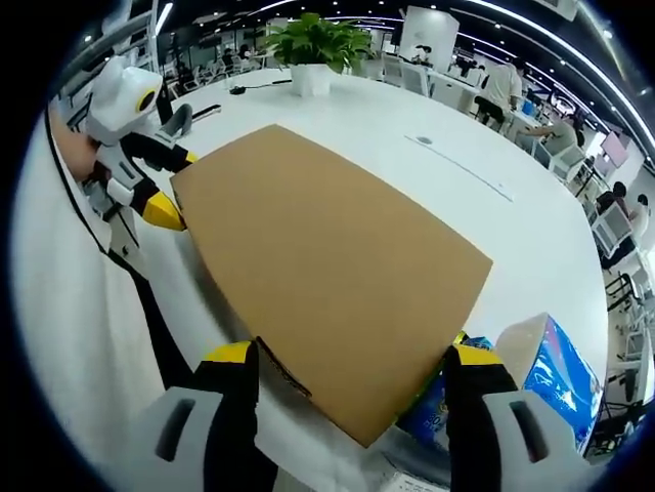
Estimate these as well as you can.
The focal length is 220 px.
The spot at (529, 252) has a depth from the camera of 28 cm.
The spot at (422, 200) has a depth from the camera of 32 cm.
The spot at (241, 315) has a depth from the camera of 10 cm.
